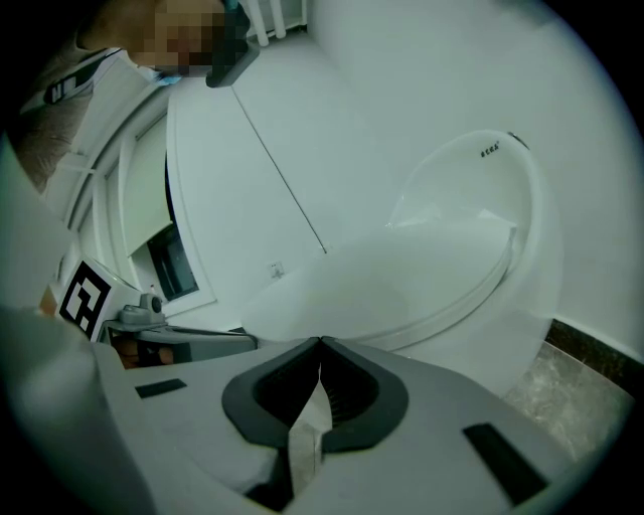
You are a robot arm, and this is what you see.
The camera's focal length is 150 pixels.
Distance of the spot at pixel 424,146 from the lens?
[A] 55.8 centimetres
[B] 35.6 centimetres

A

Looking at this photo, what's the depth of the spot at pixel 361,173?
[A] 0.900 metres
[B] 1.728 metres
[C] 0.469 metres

A

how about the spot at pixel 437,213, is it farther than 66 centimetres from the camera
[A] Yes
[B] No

B

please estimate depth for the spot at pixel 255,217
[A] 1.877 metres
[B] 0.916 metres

B

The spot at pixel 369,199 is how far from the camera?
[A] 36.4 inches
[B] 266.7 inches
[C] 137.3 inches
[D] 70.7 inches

A

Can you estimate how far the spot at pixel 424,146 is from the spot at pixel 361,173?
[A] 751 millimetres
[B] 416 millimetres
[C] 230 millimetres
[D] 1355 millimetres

B

